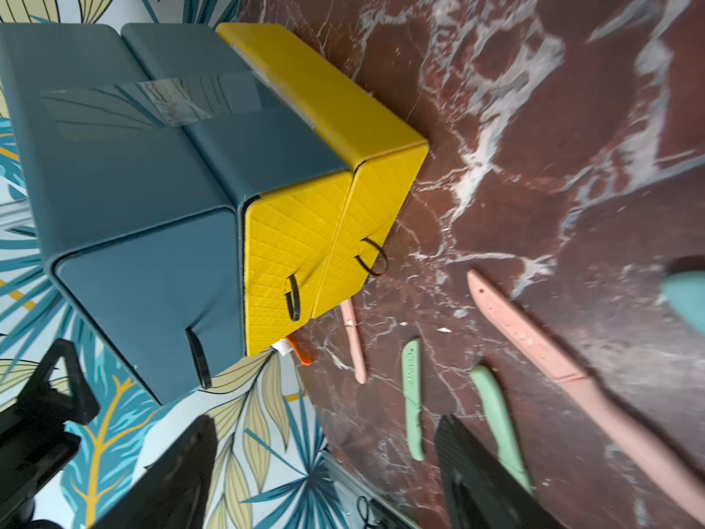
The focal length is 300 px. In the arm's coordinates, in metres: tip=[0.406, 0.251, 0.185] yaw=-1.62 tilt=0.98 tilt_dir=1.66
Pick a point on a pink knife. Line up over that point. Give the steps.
Pink knife: pixel (654, 456)
Going straight down, the gripper lands at: (563, 259)
Offset right in the image ≈ 0.077 m
Offset up in the image ≈ -0.079 m
Image right, in the arm's axes = (cos(yaw), sin(yaw)) = (cos(-1.62), sin(-1.62)) = (-0.049, -0.999)
Image up, in the arm's axes = (-sin(yaw), cos(yaw)) = (0.999, -0.049)
Move = offset right × image right + offset up × image up = 0.077 × (-0.049, -0.999) + (-0.079) × (0.999, -0.049) = (-0.083, -0.073) m
Goal = tip + move = (0.406, 0.251) + (-0.083, -0.073) = (0.323, 0.178) m
Distance to move = √((-0.083)² + (-0.073)²) = 0.111 m
Already lined up (within 0.02 m)? 0.111 ≥ 0.02, so no
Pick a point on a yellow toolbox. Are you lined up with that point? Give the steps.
Yellow toolbox: pixel (369, 136)
Going straight down, the gripper lands at: (563, 259)
Offset right in the image ≈ -0.108 m
Offset up in the image ≈ 0.052 m
Image right, in the arm's axes = (cos(yaw), sin(yaw)) = (cos(-1.62), sin(-1.62)) = (-0.049, -0.999)
Image up, in the arm's axes = (-sin(yaw), cos(yaw)) = (0.999, -0.049)
Move = offset right × image right + offset up × image up = -0.108 × (-0.049, -0.999) + 0.052 × (0.999, -0.049) = (0.057, 0.105) m
Goal = tip + move = (0.406, 0.251) + (0.057, 0.105) = (0.463, 0.356) m
Distance to move = √(0.057² + 0.105²) = 0.119 m
Lined up (within 0.02 m)? 0.119 ≥ 0.02, so no
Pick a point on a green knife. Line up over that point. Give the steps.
Green knife: pixel (410, 357)
Going straight down, the gripper lands at: (563, 259)
Offset right in the image ≈ -0.080 m
Offset up in the image ≈ -0.158 m
Image right, in the arm's axes = (cos(yaw), sin(yaw)) = (cos(-1.62), sin(-1.62)) = (-0.049, -0.999)
Image up, in the arm's axes = (-sin(yaw), cos(yaw)) = (0.999, -0.049)
Move = offset right × image right + offset up × image up = -0.080 × (-0.049, -0.999) + (-0.158) × (0.999, -0.049) = (-0.154, 0.088) m
Goal = tip + move = (0.406, 0.251) + (-0.154, 0.088) = (0.252, 0.339) m
Distance to move = √((-0.154)² + 0.088²) = 0.177 m
Already lined up (within 0.02 m)? 0.177 ≥ 0.02, so no
